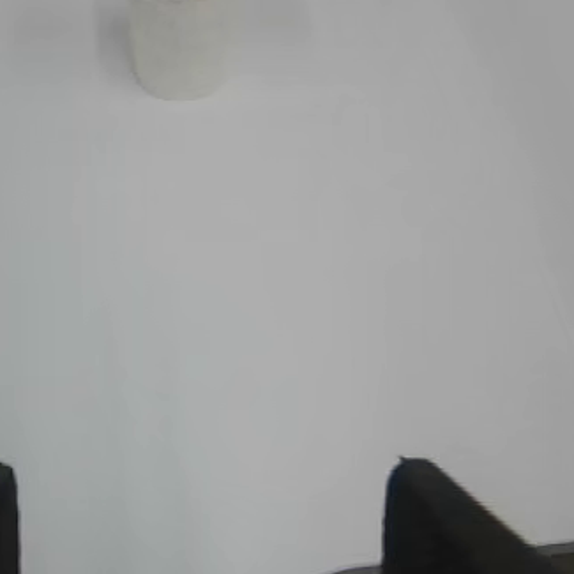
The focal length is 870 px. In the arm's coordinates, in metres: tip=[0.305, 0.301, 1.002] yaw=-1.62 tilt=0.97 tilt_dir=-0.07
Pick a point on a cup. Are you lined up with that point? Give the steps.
Cup: at (182, 0)
Going straight down, the gripper lands: below the picture
Error right in the picture ~ -0.001 m
Error up in the picture ~ 0.331 m
Picture right, in the arm's axes = (cos(yaw), sin(yaw)) = (cos(-1.62), sin(-1.62)) = (-0.049, -0.999)
Picture up, in the arm's axes = (-sin(yaw), cos(yaw)) = (0.999, -0.049)
Move = error right * picture right + error up * picture up = -0.001 * (-0.049, -0.999) + 0.331 * (0.999, -0.049) = (0.331, -0.015) m
Goal = tip + move = (0.305, 0.301) + (0.331, -0.015) = (0.636, 0.286) m
Distance to move = sqrt(0.331**2 + (-0.015)**2) = 0.331 m
Lined up (within 0.02 m)? 0.331 >= 0.02, so no
